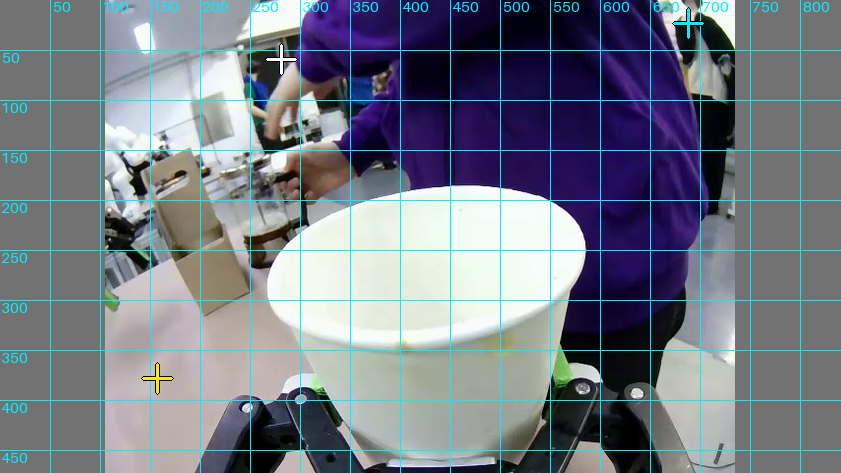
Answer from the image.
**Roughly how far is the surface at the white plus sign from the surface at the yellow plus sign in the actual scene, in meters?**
about 6.61 meters

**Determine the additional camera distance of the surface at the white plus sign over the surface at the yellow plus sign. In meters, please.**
about 5.20 meters

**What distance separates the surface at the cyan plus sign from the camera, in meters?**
about 1.69 meters

